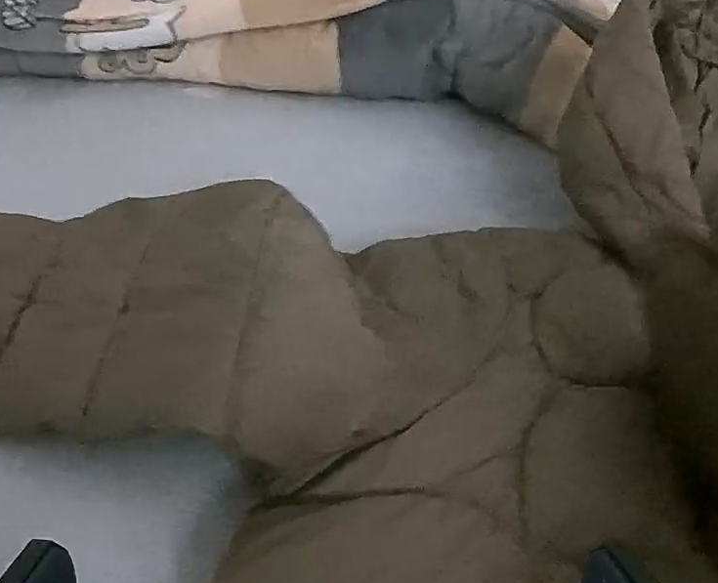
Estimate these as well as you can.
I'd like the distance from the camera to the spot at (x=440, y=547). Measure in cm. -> around 19.8 centimeters
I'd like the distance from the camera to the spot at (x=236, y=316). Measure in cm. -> around 23.0 centimeters
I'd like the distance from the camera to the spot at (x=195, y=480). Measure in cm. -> around 24.6 centimeters
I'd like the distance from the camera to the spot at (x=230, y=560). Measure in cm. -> around 19.6 centimeters
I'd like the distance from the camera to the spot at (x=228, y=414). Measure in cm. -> around 19.6 centimeters
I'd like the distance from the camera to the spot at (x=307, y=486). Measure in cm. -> around 21.2 centimeters
